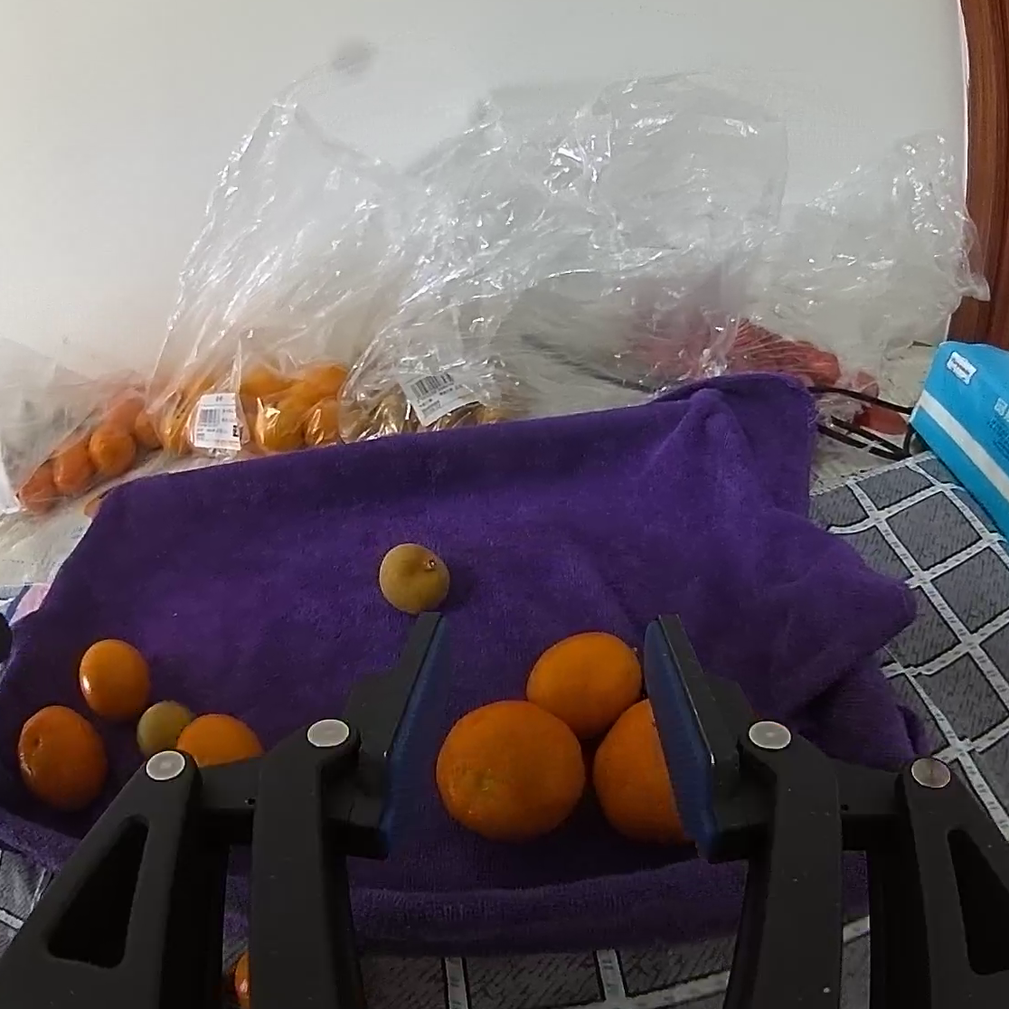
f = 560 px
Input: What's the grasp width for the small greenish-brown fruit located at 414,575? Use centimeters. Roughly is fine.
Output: 3
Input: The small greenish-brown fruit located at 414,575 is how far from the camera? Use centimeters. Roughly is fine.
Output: 20
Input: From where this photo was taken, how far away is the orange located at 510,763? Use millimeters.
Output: 129
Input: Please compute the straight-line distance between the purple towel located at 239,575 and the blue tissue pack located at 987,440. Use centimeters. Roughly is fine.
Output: 36
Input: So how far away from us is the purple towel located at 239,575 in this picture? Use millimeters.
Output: 235
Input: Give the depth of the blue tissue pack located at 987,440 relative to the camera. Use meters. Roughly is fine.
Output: 0.21
